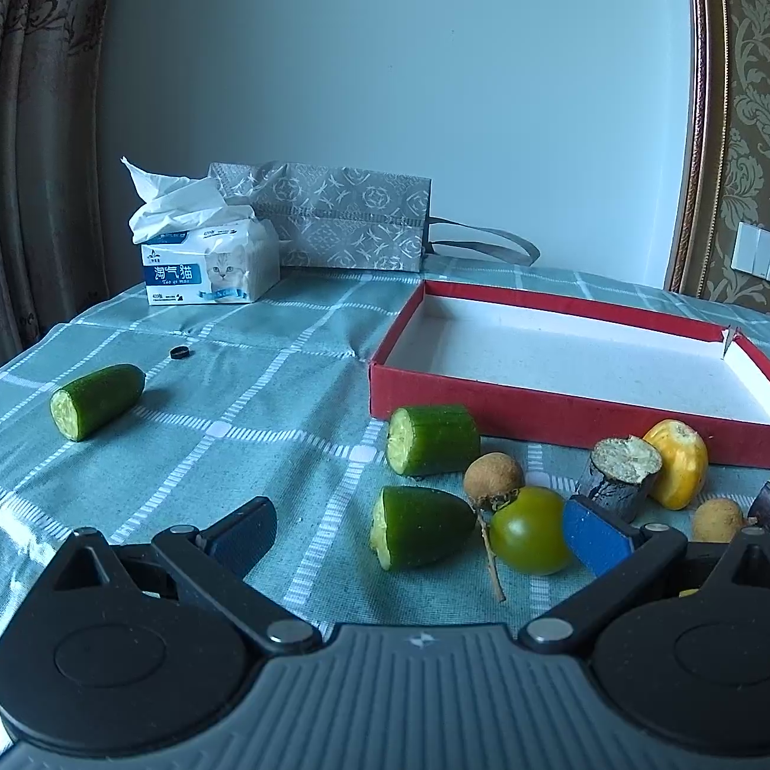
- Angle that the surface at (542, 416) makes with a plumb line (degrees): 5°
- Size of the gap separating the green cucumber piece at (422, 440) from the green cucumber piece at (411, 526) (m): 0.035 metres
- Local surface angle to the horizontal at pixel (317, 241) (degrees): 58°
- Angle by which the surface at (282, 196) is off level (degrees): 75°
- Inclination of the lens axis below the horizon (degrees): 30°
